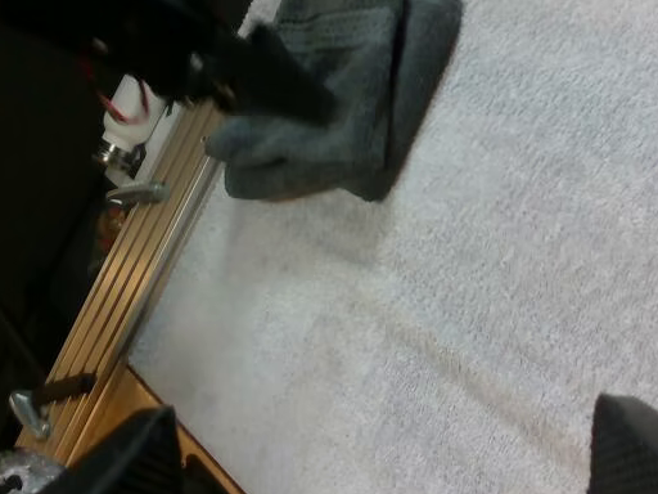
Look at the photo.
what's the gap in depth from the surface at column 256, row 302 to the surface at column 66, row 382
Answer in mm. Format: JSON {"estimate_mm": 129}
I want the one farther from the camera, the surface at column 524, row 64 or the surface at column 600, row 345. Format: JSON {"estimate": "surface at column 524, row 64"}
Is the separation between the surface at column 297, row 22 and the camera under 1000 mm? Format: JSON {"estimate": true}
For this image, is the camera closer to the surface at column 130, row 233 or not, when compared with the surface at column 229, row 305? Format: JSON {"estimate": false}
